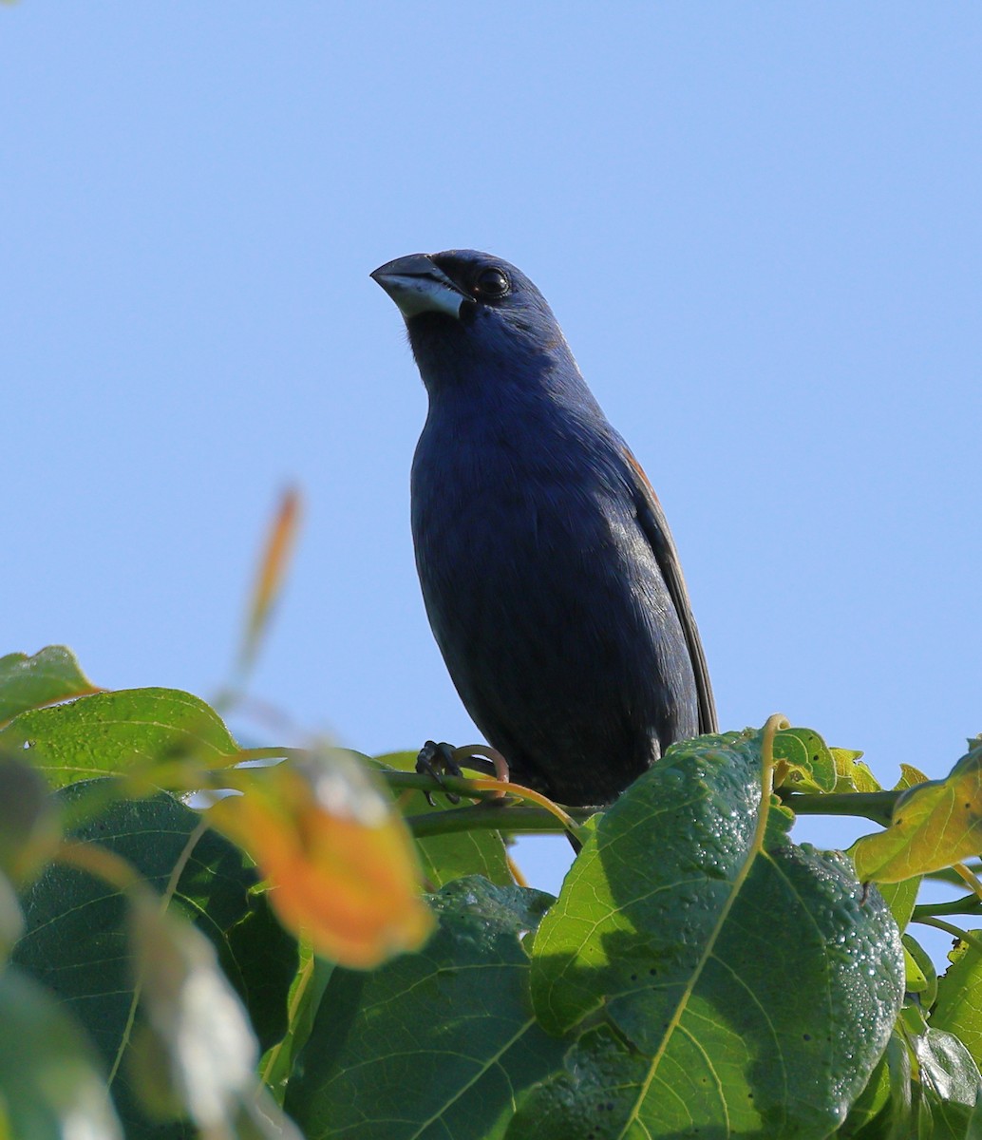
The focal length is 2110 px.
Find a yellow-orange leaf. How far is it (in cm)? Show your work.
Location: (330, 857)
Edge pixels: (258, 769), (406, 948)
Apparent size = √((406 − 258)² + (948 − 769)²) = 232 px
Actual size ≈ 3.7 cm
Distance from the camera = focal length × actual size / apparent size = 2110 × 3.7 / 232 = 33.7 cm
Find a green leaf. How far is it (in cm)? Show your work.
Location: (99, 927)
Edge pixels: (28, 927), (280, 927)
Apparent size = 280 − 28 = 252 px
Actual size ≈ 6.1 cm
Distance from the camera = focal length × actual size / apparent size = 2110 × 6.1 / 252 = 51.1 cm
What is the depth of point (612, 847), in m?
0.494
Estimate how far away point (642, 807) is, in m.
0.498
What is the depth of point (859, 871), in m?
0.500
